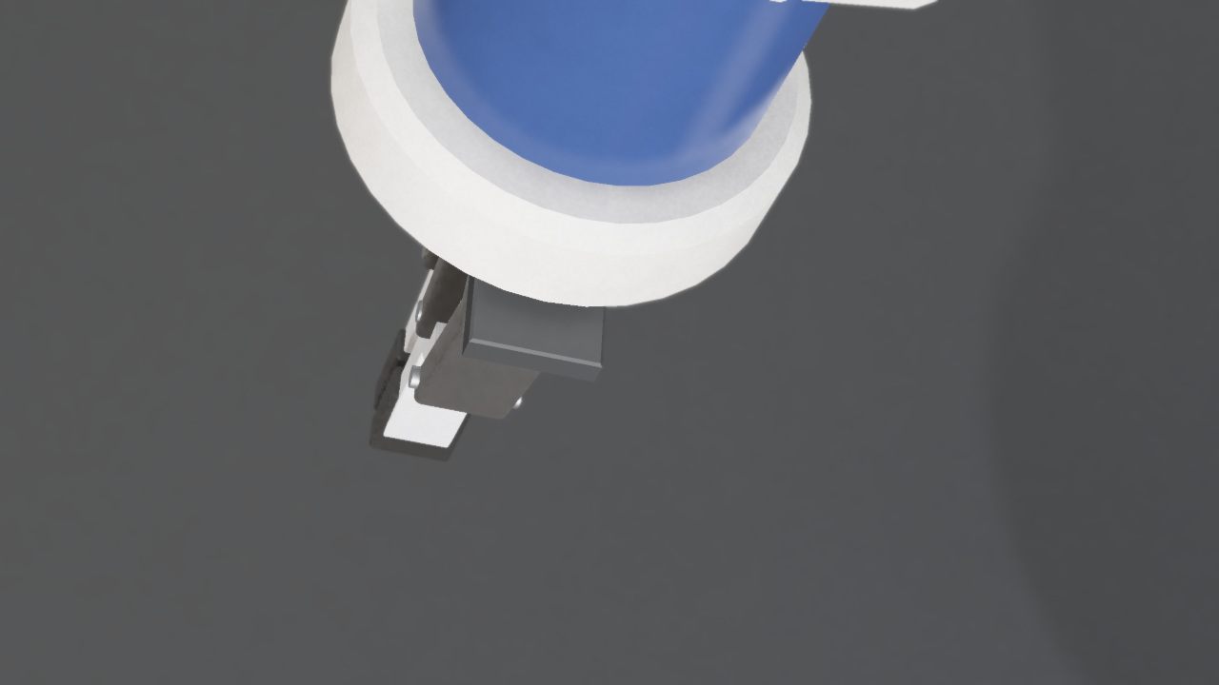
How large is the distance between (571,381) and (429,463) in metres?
0.062

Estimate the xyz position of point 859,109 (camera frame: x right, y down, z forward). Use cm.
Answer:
(9.9, -9.2, 98.7)

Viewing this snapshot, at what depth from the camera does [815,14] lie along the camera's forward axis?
0.387 meters

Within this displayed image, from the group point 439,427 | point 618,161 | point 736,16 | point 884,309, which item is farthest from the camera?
point 884,309

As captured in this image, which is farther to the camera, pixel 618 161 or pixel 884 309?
pixel 884 309

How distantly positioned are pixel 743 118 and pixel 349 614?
20.05 inches

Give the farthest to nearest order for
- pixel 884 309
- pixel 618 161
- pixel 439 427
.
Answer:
1. pixel 884 309
2. pixel 439 427
3. pixel 618 161

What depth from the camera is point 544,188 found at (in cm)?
40.7

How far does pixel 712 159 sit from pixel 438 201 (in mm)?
46

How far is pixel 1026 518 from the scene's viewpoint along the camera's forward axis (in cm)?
90.4

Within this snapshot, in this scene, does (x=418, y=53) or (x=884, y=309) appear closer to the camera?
(x=418, y=53)

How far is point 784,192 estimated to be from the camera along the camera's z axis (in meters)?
0.968

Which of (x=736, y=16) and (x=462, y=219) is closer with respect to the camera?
(x=736, y=16)

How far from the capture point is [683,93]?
387 millimetres

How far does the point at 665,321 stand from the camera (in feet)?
3.087

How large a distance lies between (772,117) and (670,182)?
0.028 metres

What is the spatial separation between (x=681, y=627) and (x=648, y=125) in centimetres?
50.8

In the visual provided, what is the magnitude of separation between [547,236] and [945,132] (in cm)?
59.7

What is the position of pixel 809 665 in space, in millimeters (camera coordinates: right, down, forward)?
(70, 114, 877)

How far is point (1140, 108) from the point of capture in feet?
3.246

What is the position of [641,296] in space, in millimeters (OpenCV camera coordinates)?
(5, -8, 425)

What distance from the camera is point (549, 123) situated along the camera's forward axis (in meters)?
0.396

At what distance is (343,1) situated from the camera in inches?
39.69
